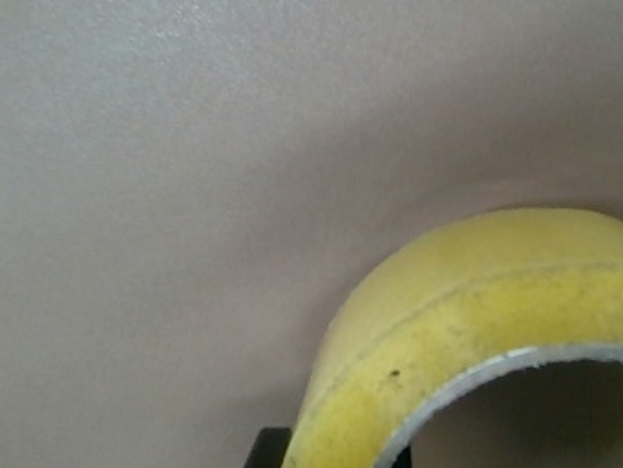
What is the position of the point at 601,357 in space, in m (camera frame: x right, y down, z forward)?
(0.049, 0.021, 0.116)

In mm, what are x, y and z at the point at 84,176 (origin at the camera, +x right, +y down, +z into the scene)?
(-61, -16, 198)

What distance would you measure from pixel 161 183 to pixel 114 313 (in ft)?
0.133

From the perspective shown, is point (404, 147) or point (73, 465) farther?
point (73, 465)

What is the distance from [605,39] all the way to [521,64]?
2.1cm

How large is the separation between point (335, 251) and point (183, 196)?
0.043 meters

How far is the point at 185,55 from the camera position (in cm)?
18.5

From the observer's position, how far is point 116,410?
0.699 feet

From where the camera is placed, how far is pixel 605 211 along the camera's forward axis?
0.571ft

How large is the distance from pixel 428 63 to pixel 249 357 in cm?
9.4

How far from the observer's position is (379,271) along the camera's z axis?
0.568 ft

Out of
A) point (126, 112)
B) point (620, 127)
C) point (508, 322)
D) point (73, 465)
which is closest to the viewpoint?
point (508, 322)

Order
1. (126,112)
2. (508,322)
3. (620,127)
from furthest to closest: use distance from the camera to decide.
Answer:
(126,112) > (620,127) > (508,322)

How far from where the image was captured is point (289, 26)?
0.178 m

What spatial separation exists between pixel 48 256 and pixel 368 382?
0.119 meters

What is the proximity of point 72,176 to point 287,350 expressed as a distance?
7.5 centimetres

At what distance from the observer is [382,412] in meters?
0.122

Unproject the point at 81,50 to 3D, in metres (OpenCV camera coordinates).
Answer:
(-0.059, -0.048, 0.189)

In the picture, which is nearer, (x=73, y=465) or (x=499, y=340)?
(x=499, y=340)

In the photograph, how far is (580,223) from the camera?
14.9 cm

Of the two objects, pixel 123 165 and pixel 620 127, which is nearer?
pixel 620 127

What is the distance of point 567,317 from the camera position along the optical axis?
11.4cm

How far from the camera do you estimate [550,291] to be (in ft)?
0.373
